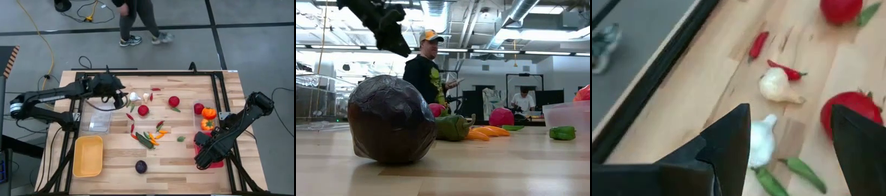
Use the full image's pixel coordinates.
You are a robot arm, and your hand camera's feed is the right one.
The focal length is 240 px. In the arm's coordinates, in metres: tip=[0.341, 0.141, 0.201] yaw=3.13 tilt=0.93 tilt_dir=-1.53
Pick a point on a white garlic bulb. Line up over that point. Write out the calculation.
White garlic bulb: pixel (760, 140)
Spot straight below the gripper: (790, 186)
Error right in the picture: about -0.033 m
Error up in the picture: about 0.045 m
Picture right, in the arm's axes = (cos(yaw), sin(yaw)) = (cos(3.13), sin(3.13)) = (-1.000, 0.012)
Picture up, in the arm's axes = (-sin(yaw), cos(yaw)) = (-0.012, -1.000)
Move = error right * picture right + error up * picture up = -0.033 * (-1.000, 0.012) + 0.045 * (-0.012, -1.000) = (0.032, -0.045) m
New position = tip + move = (0.341, 0.141) + (0.032, -0.045) = (0.373, 0.096) m
Length of the move = sqrt(0.032^2 + (-0.045)^2) = 0.055 m
Lined up before the move (within 0.02 m)? 0.055 >= 0.02, so no
